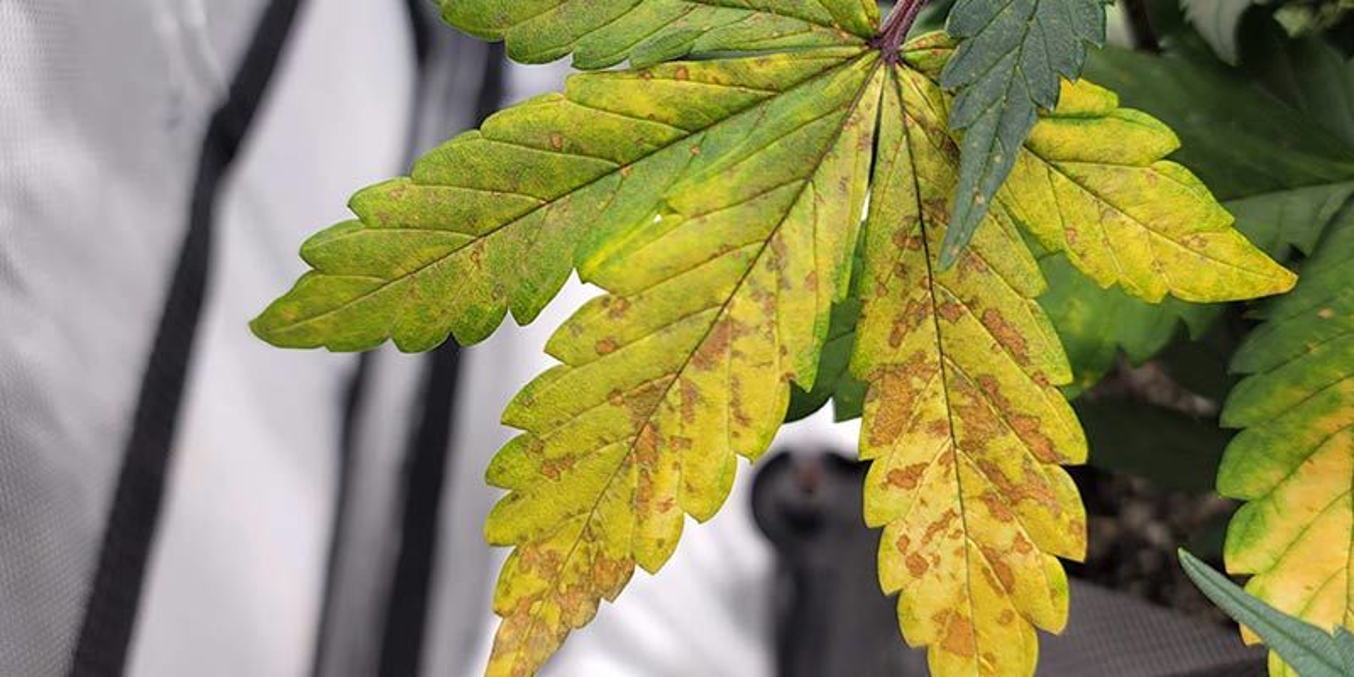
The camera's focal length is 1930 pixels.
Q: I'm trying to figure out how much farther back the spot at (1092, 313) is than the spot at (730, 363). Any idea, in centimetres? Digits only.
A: 7.1
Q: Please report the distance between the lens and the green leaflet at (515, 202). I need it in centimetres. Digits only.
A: 26.5
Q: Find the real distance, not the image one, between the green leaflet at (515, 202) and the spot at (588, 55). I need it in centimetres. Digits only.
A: 2.3
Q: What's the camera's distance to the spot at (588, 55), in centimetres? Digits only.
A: 26.7
